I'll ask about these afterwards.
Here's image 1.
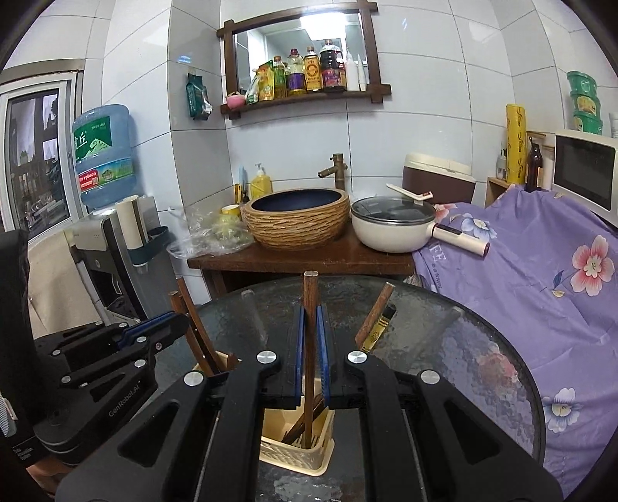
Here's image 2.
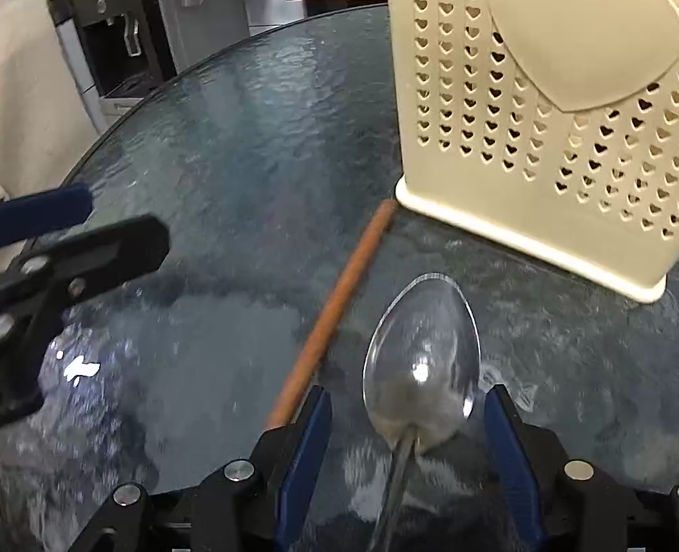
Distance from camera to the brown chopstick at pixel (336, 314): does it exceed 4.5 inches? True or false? True
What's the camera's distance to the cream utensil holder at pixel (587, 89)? I'd estimate 3.6 inches.
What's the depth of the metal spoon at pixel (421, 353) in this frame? It's roughly 4.4 inches from the lens.
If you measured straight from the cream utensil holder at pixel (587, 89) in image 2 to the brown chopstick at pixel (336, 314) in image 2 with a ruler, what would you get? The distance is about 4.6 inches.
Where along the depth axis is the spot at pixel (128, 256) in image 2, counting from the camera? Estimated at 4.0 inches.
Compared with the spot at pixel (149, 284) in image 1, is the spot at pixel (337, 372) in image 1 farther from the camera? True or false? False
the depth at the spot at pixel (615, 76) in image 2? It's about 3.3 inches away.
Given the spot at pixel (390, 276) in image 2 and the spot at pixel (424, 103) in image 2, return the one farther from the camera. The spot at pixel (390, 276) in image 2 is the farther one.
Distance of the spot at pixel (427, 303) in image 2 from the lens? Looks like 4.7 inches.
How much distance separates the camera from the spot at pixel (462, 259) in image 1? 22.7 inches, roughly.
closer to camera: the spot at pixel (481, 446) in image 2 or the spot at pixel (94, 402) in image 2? The spot at pixel (481, 446) in image 2 is closer.
